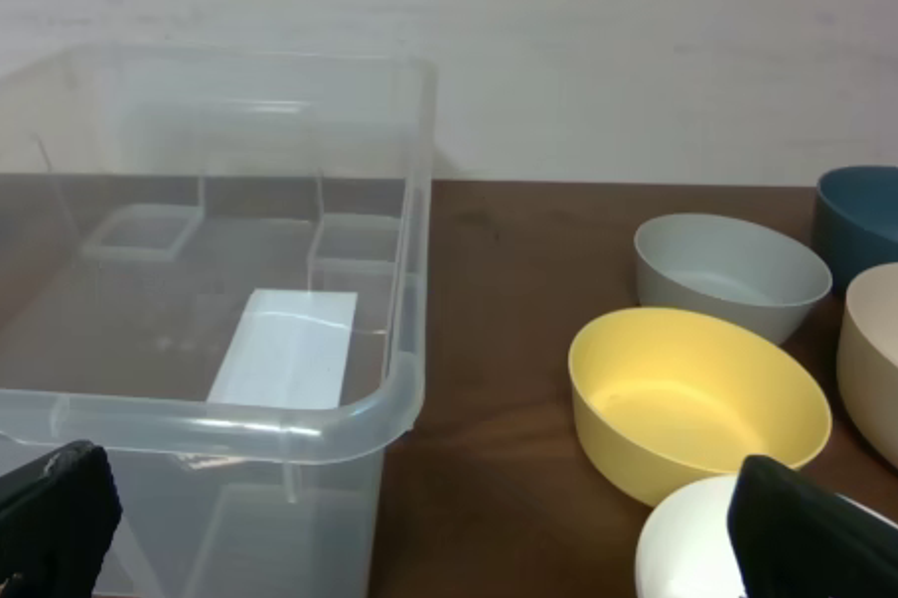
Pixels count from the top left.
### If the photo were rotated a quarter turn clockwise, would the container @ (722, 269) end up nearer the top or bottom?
Bottom

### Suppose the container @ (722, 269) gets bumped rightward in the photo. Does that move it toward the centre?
No

